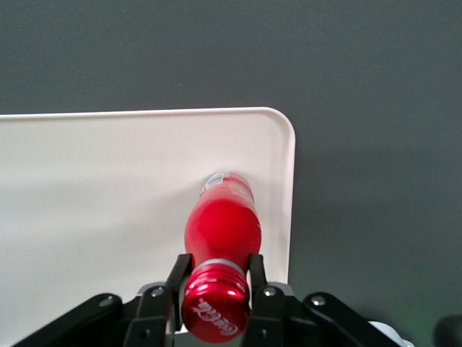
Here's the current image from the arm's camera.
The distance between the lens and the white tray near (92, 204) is 29.0 cm.
